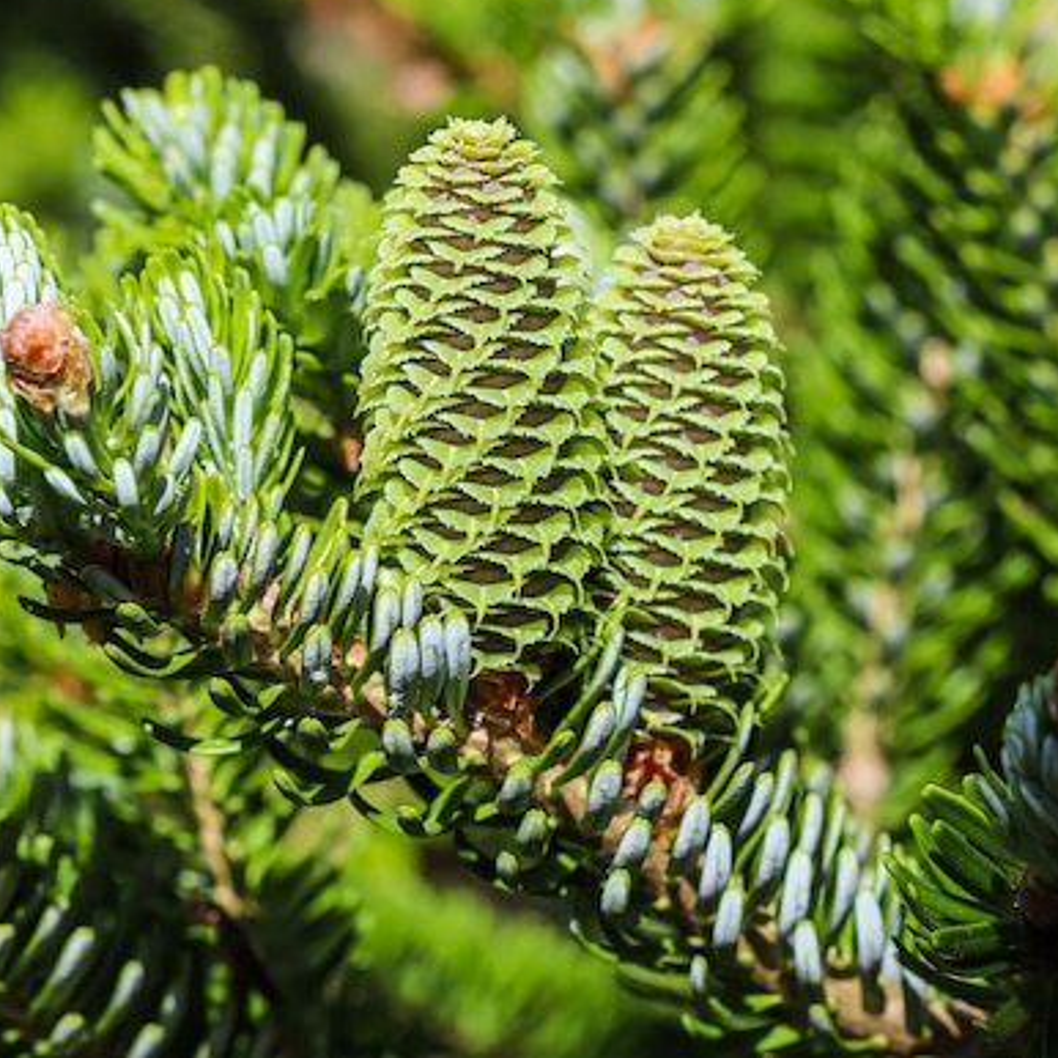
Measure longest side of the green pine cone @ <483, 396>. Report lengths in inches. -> 2.4in
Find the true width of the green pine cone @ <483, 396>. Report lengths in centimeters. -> 2.5cm
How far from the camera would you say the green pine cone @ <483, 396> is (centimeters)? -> 30.5cm
